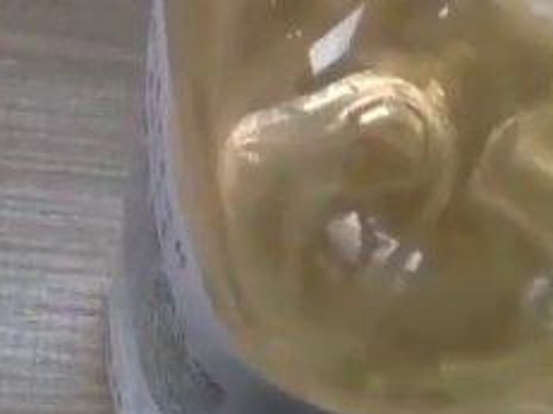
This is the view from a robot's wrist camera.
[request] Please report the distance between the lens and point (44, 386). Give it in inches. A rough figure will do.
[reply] 7 in
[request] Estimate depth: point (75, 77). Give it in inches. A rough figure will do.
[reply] 8 in
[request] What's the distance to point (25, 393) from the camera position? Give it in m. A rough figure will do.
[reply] 0.18 m
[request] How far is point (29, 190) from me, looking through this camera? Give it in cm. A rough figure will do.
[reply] 19 cm
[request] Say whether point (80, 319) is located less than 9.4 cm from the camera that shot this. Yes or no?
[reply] No
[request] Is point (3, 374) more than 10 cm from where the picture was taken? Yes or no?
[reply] Yes
